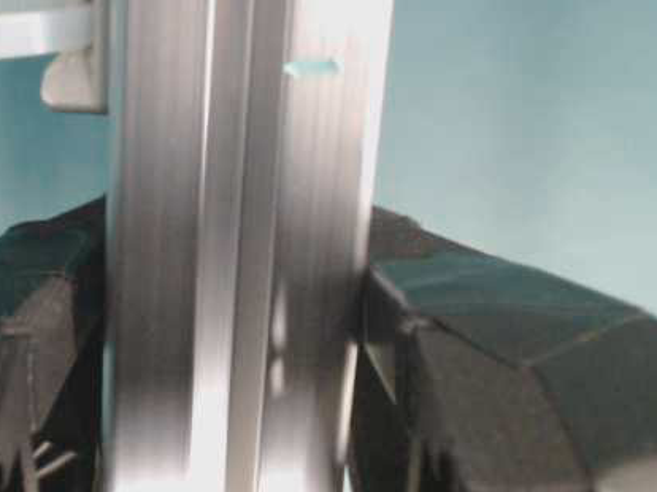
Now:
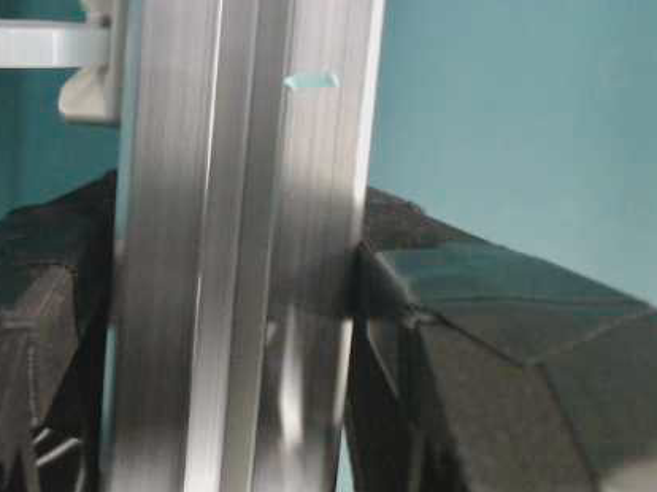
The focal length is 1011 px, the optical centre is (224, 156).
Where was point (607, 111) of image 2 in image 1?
[479, 67]
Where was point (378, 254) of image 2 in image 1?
on the gripper
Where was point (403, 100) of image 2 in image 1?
hidden
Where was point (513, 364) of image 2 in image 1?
on the gripper
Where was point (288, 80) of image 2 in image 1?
moved
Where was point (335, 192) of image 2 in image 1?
moved
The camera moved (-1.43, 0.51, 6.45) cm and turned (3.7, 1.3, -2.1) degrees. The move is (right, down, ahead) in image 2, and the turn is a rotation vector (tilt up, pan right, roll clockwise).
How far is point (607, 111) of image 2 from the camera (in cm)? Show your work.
Match in image 1: (479, 67)
Lens distortion: small
Corrected for the turn = (479, 67) rotated by (-3.7, -1.3, 2.1) degrees = (456, 142)
Disparity in x = 456 − 607 = -151 px
Pixels from centre = 456 − 224 = 232 px
Depth = (focal length × move right − pixels from centre × move ahead) ÷ disparity = (1011 × (-1.43) − 232 × 6.45) ÷ (-151) = (-1445.73 − 1496.4) ÷ (-151) = -2942.13 ÷ (-151) = 19.5 cm
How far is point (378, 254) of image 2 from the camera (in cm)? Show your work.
Match in image 1: it moves with the camera, so can't triangulate
Estimated depth ≈ 10.6 cm
